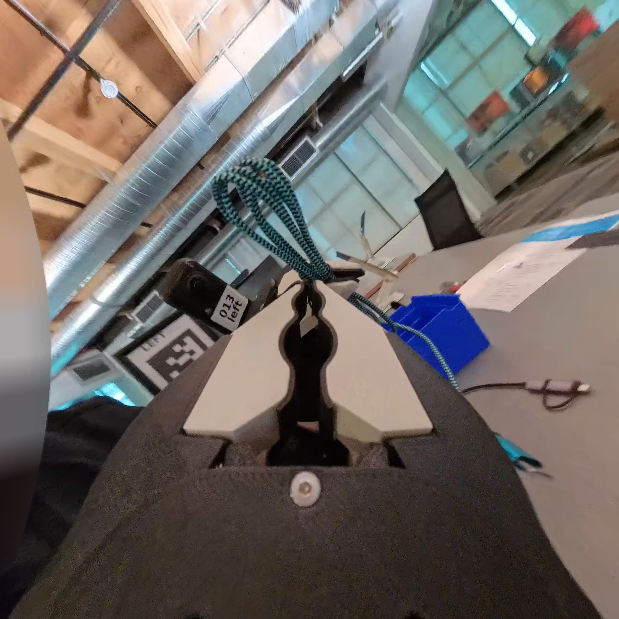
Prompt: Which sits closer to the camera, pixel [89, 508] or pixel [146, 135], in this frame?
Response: pixel [89, 508]

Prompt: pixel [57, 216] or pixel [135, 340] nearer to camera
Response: pixel [135, 340]

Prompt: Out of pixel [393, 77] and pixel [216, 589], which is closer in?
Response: pixel [216, 589]

